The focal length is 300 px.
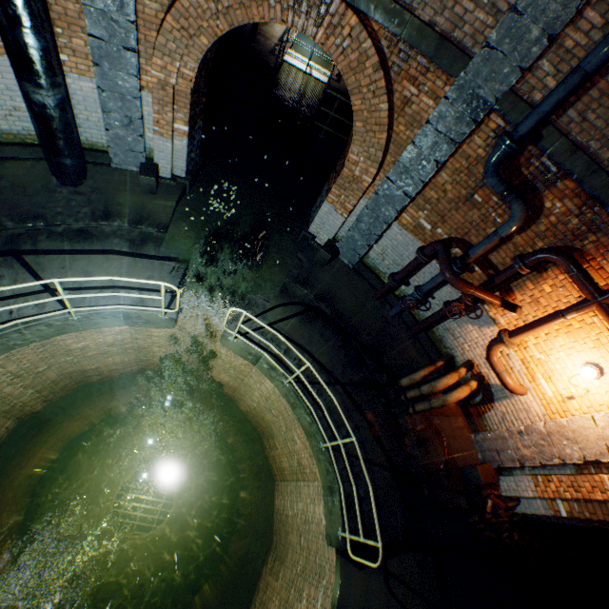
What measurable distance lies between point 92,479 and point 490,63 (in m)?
17.9

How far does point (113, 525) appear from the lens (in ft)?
41.1

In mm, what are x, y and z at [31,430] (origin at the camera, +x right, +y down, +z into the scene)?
(-8184, 3785, 9141)

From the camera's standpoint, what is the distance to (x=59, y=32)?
4.68 meters

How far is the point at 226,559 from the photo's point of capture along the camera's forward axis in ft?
40.0

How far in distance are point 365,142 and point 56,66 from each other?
5.08m

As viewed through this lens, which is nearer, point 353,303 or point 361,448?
point 361,448

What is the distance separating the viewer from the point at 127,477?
13.2m

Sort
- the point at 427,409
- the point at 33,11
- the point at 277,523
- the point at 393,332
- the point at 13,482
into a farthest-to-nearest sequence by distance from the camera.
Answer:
the point at 13,482, the point at 277,523, the point at 393,332, the point at 427,409, the point at 33,11

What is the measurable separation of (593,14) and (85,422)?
16.9 meters

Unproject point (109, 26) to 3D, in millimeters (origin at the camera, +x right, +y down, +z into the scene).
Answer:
(-2943, -4210, 4605)

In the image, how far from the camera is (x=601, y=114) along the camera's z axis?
13.2 ft

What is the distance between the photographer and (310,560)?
6.79 metres

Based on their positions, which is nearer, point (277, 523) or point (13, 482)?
point (277, 523)

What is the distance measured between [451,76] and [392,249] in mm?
3308

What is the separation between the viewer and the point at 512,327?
588cm

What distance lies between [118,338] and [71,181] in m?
3.53

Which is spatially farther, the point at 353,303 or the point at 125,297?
the point at 353,303

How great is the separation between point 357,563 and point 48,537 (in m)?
12.7

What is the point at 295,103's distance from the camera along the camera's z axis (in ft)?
39.6

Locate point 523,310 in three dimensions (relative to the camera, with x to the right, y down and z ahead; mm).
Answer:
(4060, 114, 5637)

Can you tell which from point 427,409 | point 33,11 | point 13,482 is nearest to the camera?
point 33,11

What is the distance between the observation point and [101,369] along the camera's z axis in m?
8.67
